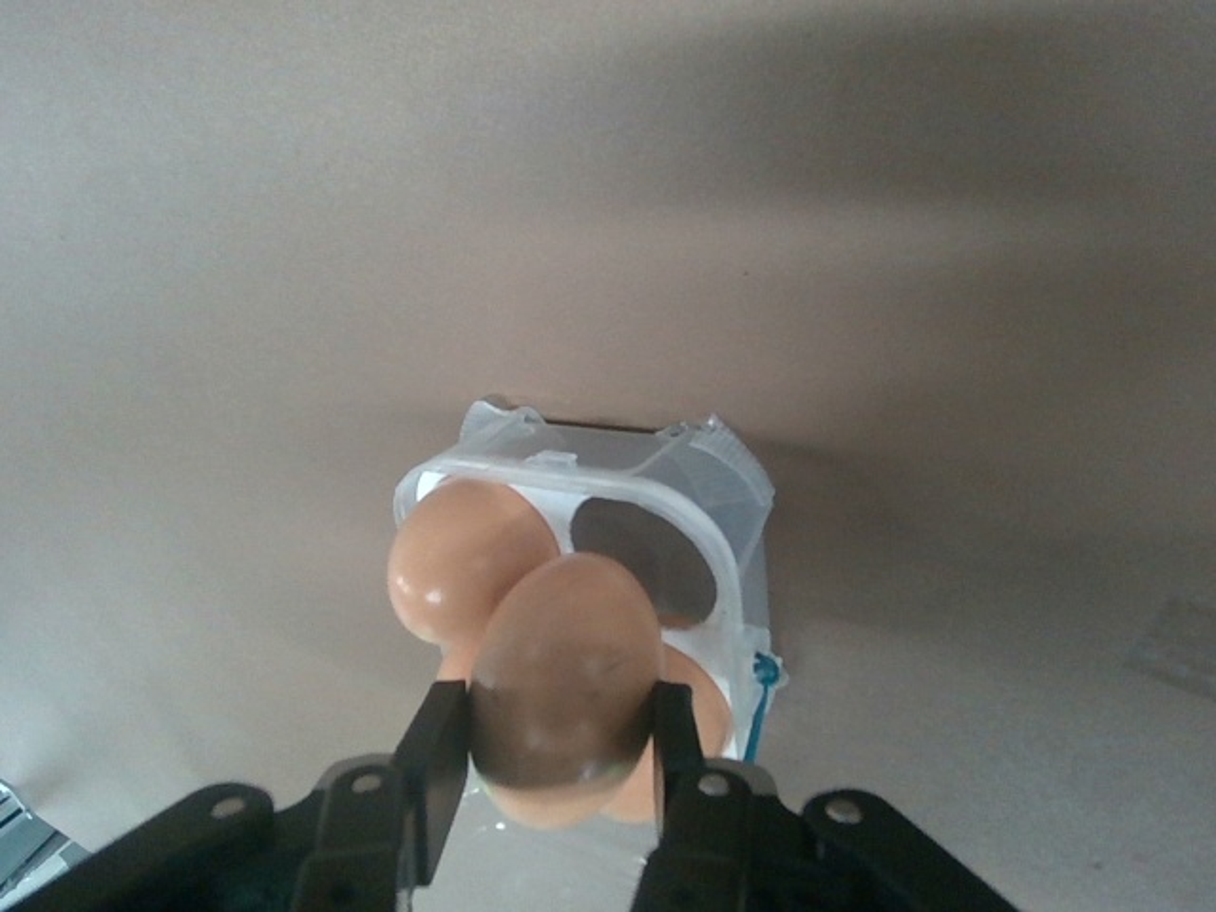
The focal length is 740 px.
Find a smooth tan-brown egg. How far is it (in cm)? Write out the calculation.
Position in the image: (475, 536)
Edges: (401, 619), (520, 494)
Apparent size = sqrt((520 - 401)^2 + (619 - 494)^2) = 173 px
Actual size: about 4.4 cm
Depth = focal length * actual size / apparent size = 740 * 4.4 / 173 = 18.8 cm
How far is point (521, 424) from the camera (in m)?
0.212
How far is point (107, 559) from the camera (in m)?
0.443
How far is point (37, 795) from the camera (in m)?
0.998
